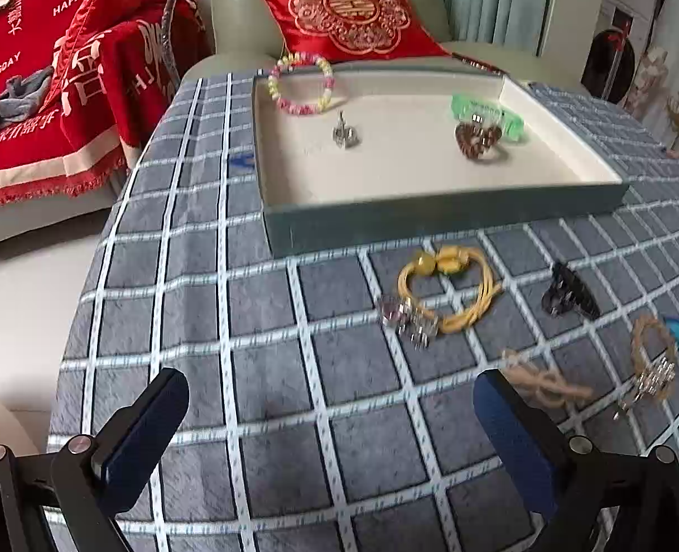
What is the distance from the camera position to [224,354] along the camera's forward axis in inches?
6.08

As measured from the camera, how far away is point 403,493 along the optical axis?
4.57 inches

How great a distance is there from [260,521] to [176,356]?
0.087 m

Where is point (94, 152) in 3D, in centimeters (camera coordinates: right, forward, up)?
(-56.9, 61.5, 28.7)

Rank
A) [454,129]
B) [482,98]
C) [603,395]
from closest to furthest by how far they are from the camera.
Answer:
[603,395] → [454,129] → [482,98]

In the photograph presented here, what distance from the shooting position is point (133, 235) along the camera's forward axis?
0.197m

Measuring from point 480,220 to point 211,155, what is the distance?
0.211 metres

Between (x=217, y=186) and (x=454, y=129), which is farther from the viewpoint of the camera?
(x=454, y=129)

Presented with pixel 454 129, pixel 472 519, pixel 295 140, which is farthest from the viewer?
pixel 454 129

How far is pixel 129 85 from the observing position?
0.570 m

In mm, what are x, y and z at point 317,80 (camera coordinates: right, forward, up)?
(-20, 298, 191)

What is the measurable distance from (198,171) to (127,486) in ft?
0.764

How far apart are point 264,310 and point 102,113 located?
757mm

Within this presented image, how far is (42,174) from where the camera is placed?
24.56 inches

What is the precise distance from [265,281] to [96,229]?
113.2cm

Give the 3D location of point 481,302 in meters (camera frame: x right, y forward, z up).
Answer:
(0.073, 0.167, -0.014)

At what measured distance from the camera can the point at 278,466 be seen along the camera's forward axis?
12.4cm

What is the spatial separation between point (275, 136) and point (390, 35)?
0.674 metres

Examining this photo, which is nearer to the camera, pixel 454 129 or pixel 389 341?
pixel 389 341

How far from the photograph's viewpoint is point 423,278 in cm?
18.2

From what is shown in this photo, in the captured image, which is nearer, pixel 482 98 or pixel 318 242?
pixel 318 242

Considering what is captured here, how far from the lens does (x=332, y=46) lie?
2.198 ft

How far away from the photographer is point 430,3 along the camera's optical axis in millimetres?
855
